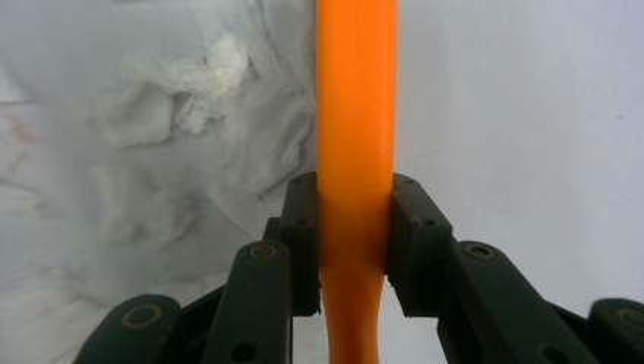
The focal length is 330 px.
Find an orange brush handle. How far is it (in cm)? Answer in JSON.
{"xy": [356, 21], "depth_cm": 8.3}
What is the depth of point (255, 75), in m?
0.150
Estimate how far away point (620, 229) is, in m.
0.190
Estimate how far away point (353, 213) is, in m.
0.092
